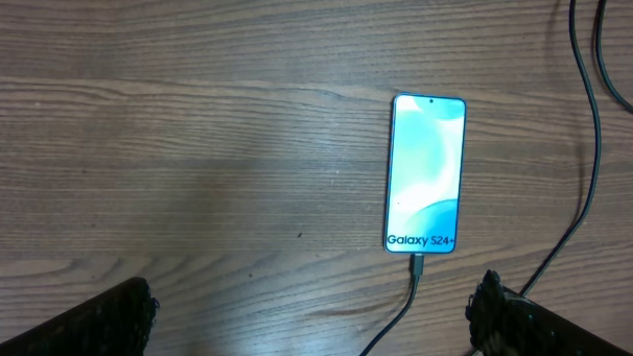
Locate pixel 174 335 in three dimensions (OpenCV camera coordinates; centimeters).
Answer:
(-13.6, 15.2, 32.6)

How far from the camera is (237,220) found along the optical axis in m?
0.326

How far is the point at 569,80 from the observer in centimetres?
35.9

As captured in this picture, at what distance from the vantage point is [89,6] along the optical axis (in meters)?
0.296

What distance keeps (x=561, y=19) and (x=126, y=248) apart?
19.51 inches

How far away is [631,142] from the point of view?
1.229 feet

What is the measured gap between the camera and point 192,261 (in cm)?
32.3

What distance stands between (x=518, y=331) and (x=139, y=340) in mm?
96

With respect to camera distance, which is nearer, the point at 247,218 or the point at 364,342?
the point at 247,218

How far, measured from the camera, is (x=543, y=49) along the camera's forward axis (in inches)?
13.89

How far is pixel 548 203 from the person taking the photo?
1.204ft

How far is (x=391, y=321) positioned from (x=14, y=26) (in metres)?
0.442

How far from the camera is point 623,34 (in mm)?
363

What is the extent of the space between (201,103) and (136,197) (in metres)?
0.105

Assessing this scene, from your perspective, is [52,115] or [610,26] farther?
[610,26]

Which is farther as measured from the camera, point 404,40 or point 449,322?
point 449,322

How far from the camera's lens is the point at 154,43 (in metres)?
0.304

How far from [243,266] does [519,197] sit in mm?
298

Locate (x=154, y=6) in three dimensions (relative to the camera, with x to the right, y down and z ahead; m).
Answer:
(-0.145, -0.154, 0.302)

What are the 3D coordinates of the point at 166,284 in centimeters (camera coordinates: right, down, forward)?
(-14.2, 10.1, 32.1)

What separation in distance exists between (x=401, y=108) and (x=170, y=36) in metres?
0.224
